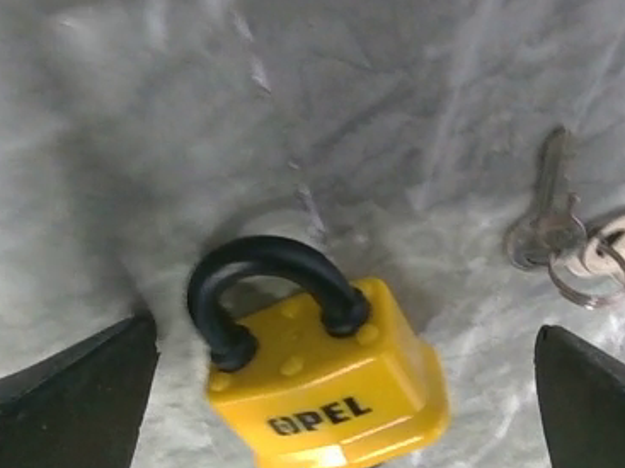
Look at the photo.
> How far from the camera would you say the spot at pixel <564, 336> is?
Approximately 12.7 centimetres.
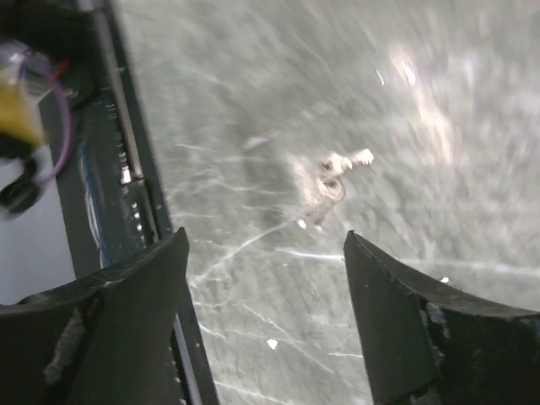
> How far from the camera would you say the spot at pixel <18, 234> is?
Approximately 44.7 centimetres.
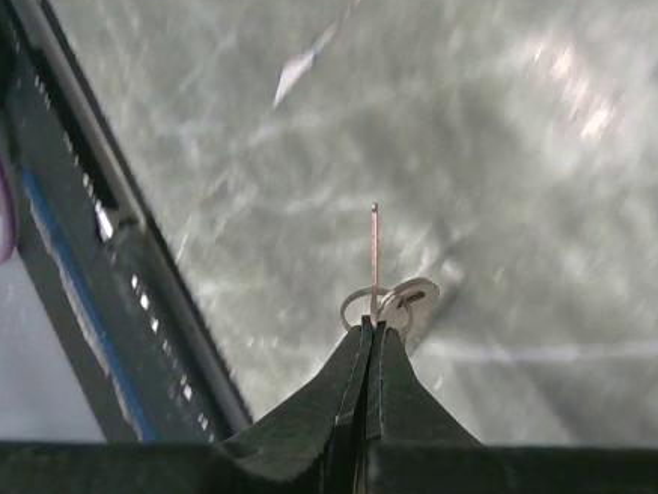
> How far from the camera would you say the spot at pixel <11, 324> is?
Approximately 45.8 centimetres.
